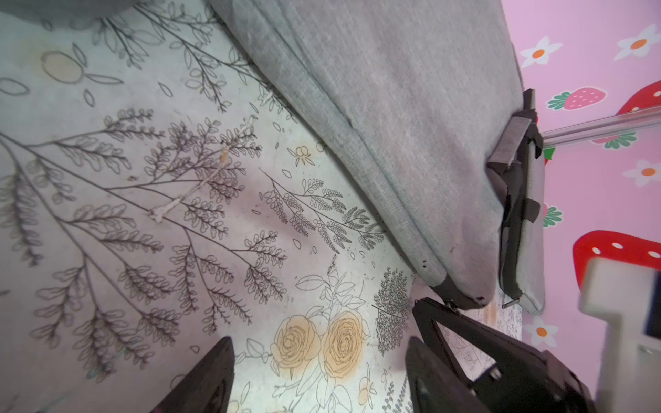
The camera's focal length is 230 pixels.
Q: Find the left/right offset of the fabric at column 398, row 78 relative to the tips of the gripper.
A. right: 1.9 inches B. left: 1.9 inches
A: A
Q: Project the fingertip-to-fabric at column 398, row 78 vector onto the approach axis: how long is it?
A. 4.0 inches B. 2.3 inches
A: A
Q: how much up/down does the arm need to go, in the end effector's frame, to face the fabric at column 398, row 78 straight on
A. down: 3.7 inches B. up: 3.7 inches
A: B
